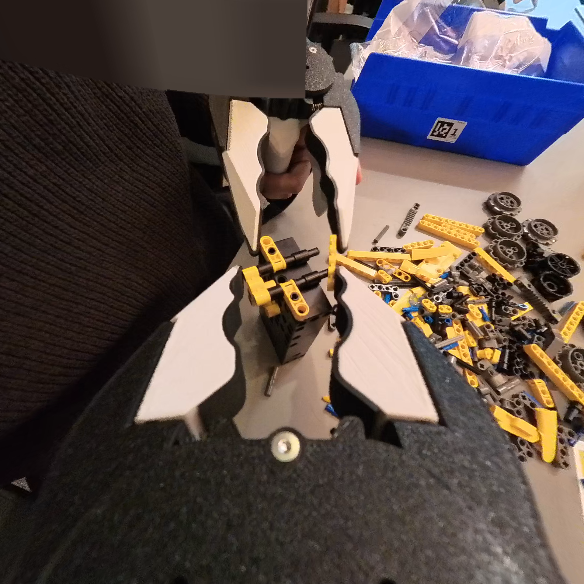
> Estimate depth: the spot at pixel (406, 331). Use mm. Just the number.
88
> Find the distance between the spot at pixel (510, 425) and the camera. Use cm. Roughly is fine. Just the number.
20
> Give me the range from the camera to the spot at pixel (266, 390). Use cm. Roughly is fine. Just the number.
21
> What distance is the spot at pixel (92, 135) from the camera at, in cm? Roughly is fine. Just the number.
16
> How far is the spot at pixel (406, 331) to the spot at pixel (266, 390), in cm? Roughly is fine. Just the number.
15
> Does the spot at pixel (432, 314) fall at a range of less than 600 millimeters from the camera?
Yes.
